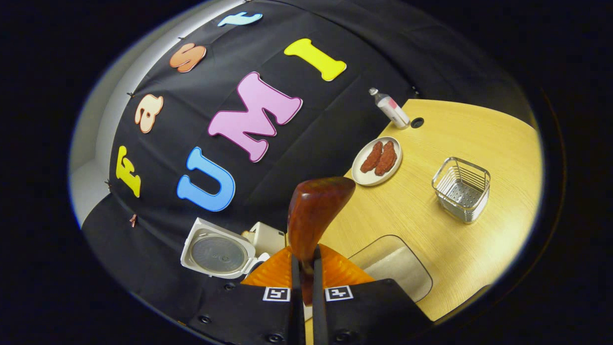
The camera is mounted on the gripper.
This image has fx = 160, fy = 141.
What's the range from the camera to the spot at [240, 135]?
63.3 centimetres.
Order the spot at [316, 219] and the spot at [216, 170] by distance to the camera: which is closest?
The spot at [316, 219].
please estimate depth for the spot at [338, 74]
56.6 centimetres.
Estimate the camera's range to the spot at [191, 217].
68.4 centimetres.
